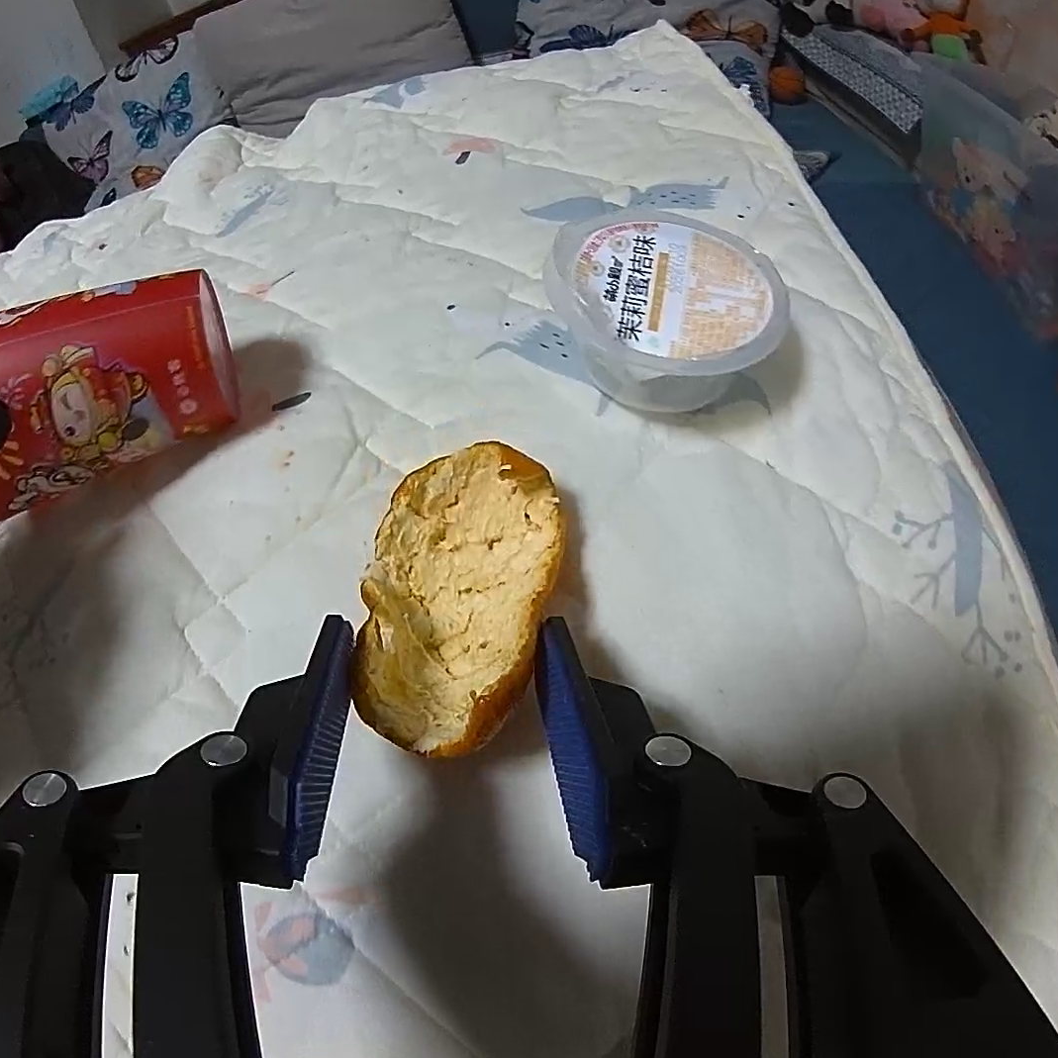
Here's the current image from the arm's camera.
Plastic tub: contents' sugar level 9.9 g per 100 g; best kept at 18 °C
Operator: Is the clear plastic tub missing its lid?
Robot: No, the tub has a lid with a printed label on it.
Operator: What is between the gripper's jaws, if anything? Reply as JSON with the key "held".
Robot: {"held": "piece of bread-like food with a browned crust"}
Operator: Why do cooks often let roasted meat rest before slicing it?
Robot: Resting helps the meat keep more of its juices when it is cut.
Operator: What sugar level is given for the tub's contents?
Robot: 9.9 g per 100 g
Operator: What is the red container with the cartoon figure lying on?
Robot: The white quilted cover
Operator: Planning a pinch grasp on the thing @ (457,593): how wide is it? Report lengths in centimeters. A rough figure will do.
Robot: 4 cm
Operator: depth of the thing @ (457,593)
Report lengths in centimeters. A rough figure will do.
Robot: 12 cm
